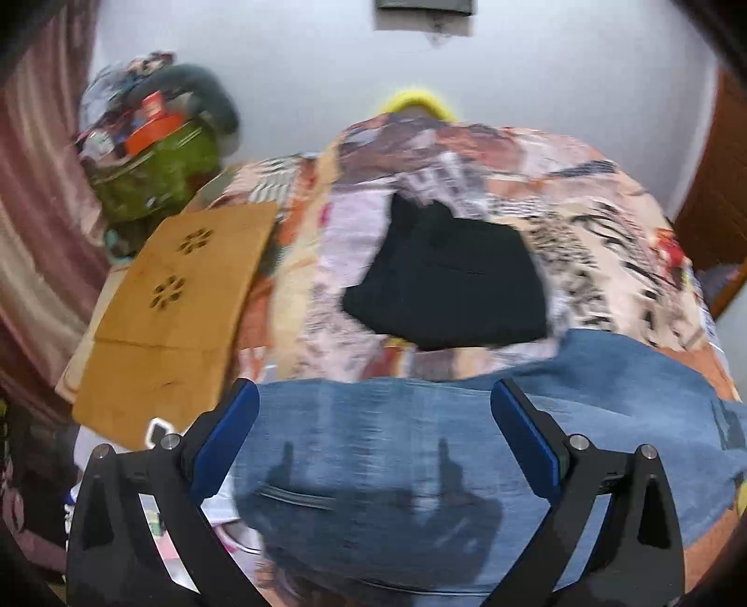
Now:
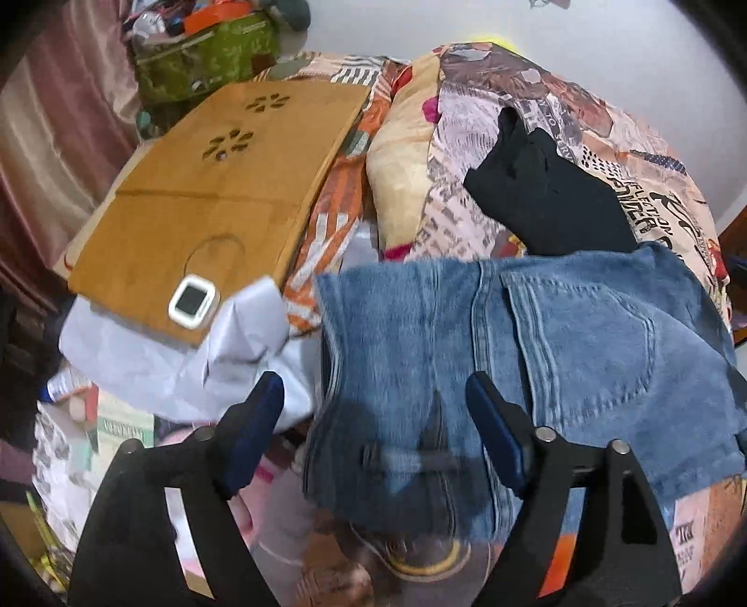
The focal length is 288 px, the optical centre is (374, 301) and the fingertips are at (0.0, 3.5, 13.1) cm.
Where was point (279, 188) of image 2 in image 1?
[206, 334]
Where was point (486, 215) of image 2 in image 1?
[365, 329]
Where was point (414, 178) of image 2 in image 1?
[294, 313]
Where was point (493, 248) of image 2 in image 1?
[365, 364]
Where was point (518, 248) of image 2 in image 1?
[403, 349]
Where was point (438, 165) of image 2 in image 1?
[321, 289]
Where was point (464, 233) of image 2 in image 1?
[330, 363]
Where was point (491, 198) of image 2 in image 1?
[368, 311]
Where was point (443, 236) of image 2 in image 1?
[312, 369]
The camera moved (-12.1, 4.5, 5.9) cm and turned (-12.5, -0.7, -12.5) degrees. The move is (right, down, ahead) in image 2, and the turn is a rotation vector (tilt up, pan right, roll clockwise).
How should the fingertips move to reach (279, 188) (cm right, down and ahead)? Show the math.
Same point in image 1: (206, 334)
Lens distortion: too large to triangulate
Estimated depth: about 28.9 cm
Right of the camera: about -10.6 cm
Down from the camera: about -12.6 cm
From the fingertips = (right, down, depth) - fingertips = (-10.6, -12.6, 28.9) - (0.0, 3.5, 13.1) = (-10.6, -16.1, 15.8) cm
Between the fingers? no
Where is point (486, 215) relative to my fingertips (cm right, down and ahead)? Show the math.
Same point in image 1: (365, 329)
Lens distortion: too large to triangulate
Estimated depth: about 27.0 cm
Right of the camera: about 11.5 cm
Down from the camera: about -8.9 cm
From the fingertips = (right, down, depth) - fingertips = (11.5, -8.9, 27.0) - (0.0, 3.5, 13.1) = (11.5, -12.4, 13.9) cm
Between the fingers? no
